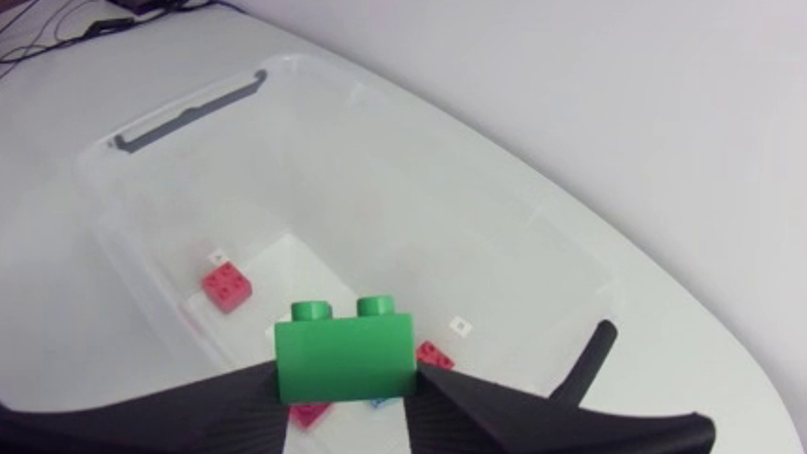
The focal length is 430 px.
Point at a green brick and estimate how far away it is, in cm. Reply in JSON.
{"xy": [346, 346], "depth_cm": 9.8}
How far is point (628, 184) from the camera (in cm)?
43.9
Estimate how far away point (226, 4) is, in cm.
75.4
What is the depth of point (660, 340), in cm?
37.7
